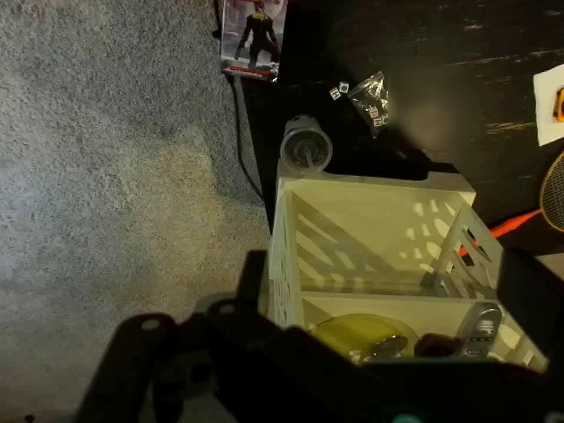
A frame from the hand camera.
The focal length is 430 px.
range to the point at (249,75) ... 80.4 centimetres
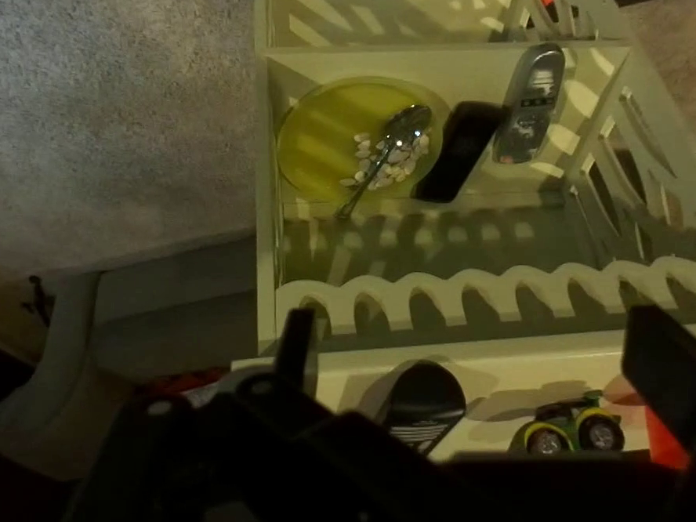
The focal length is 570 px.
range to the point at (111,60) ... 147.1 centimetres
